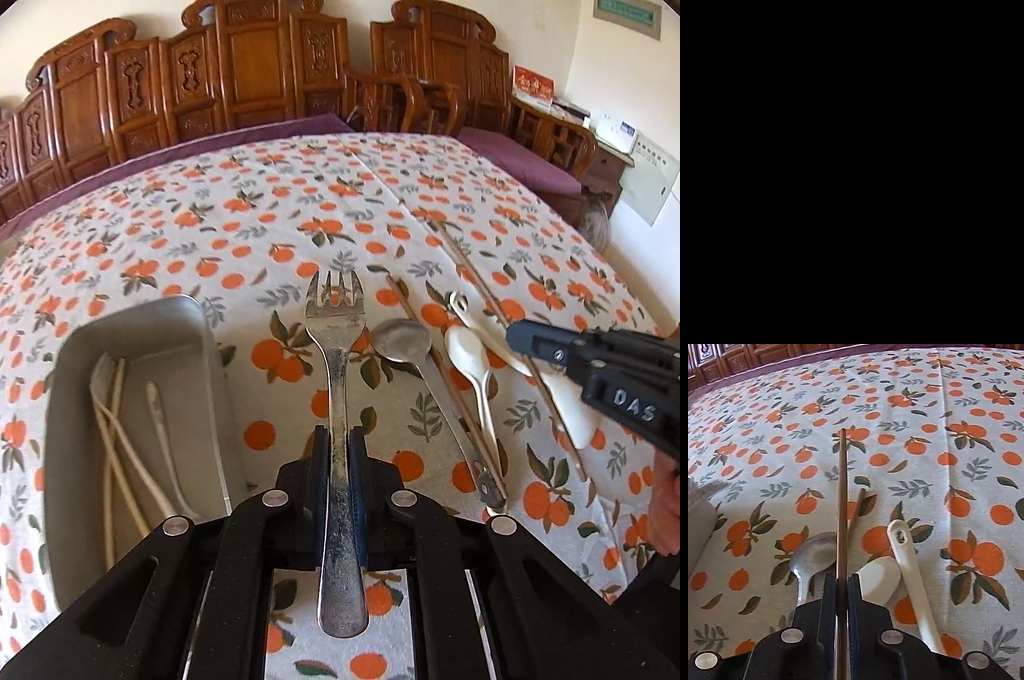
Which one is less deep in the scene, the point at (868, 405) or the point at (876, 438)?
the point at (876, 438)
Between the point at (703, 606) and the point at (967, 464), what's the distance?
approx. 27.4 cm
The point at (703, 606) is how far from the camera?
approx. 20.1 cm
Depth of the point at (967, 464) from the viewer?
approx. 24.7 cm
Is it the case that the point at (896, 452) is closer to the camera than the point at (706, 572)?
no
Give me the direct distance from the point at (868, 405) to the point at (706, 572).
approx. 29.7 cm
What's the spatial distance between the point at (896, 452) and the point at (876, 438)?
approx. 3.8 cm
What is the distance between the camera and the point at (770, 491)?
approx. 28.4 cm
